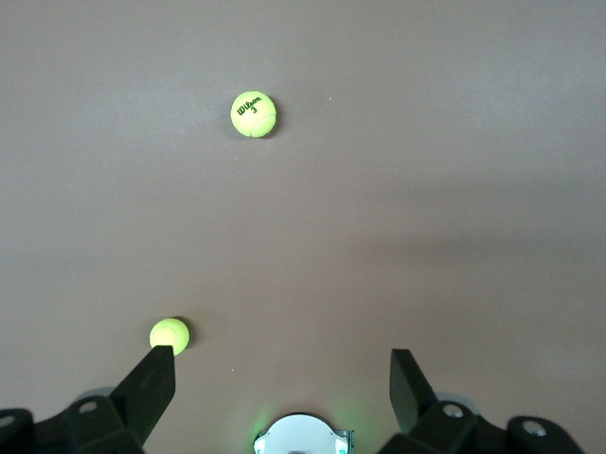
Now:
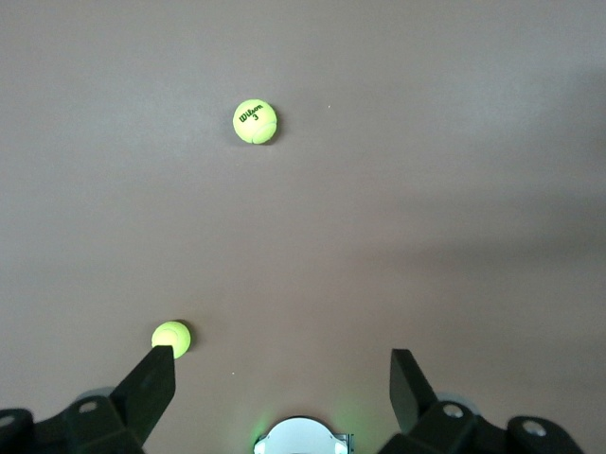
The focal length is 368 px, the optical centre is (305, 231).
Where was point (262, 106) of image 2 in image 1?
[261, 98]
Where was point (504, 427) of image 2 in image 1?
on the gripper
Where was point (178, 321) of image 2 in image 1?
[176, 318]
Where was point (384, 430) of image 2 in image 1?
[385, 429]
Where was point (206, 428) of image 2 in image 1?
[206, 425]
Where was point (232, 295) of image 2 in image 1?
[231, 292]
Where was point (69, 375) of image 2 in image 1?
[67, 372]
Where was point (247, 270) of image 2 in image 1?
[246, 267]
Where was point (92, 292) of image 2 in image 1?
[88, 289]
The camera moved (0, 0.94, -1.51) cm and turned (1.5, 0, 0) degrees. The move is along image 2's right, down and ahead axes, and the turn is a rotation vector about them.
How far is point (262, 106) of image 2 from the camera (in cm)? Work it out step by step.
In image 1: (261, 98)
Lens distortion: small
Without the rotation = (261, 98) rotated by (-1.5, 0, 0) degrees = (261, 109)
Parallax in y = 109 - 106 = 3 px, too small to triangulate
Estimated depth: about 56.6 cm
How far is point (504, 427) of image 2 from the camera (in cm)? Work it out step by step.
In image 1: it moves with the camera, so can't triangulate
Estimated depth: about 72.2 cm
